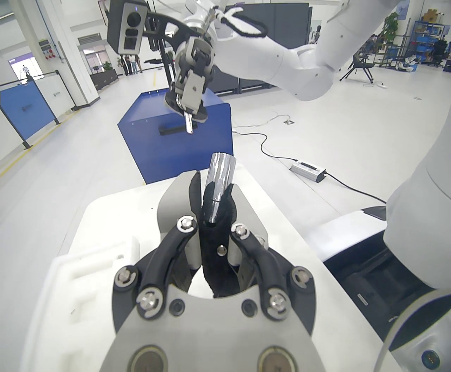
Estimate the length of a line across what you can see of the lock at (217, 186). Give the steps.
Physical size ≈ 5.2 cm
Endpoints: (209, 222), (225, 153)
Apparent size = √((225 - 209)² + (222 - 153)²) = 71 px
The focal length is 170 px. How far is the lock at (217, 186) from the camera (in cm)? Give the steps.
Distance from the camera = focal length × physical size / apparent size = 170 × 5.2 / 71 = 12.5 cm
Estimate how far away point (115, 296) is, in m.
0.064
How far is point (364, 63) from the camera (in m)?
3.826
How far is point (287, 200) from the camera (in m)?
1.320
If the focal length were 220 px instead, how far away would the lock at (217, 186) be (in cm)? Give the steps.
Distance from the camera = focal length × physical size / apparent size = 220 × 5.2 / 71 = 16.1 cm
